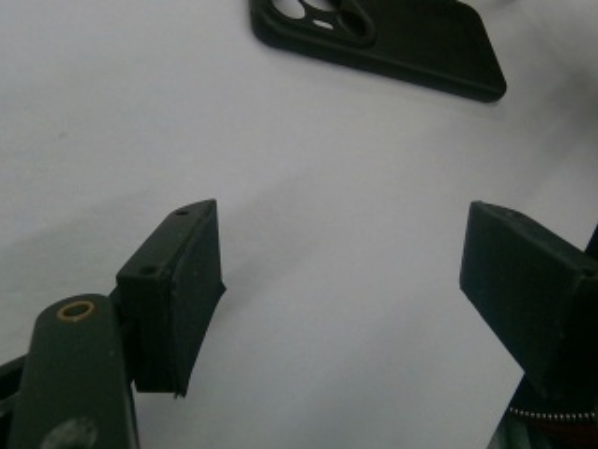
How long would a straight line from the surface at x=51, y=287 to the surface at x=559, y=83 be (millimetres)?
350 mm

Please tell me the depth of the surface at x=51, y=287 as seen from the camera. Use millimetres.
119 mm

Looking from the camera, how much further away is the surface at x=288, y=410 than the surface at x=572, y=350 (millimetres)?
60 mm

Camera distance of the surface at x=447, y=281 (millimetres)?
182 mm

I want the one farther from the camera, the surface at x=51, y=165 or the surface at x=559, y=83.
The surface at x=559, y=83

How far are the surface at x=447, y=281 and the surface at x=492, y=376 from each other (millimetres)?
43 mm

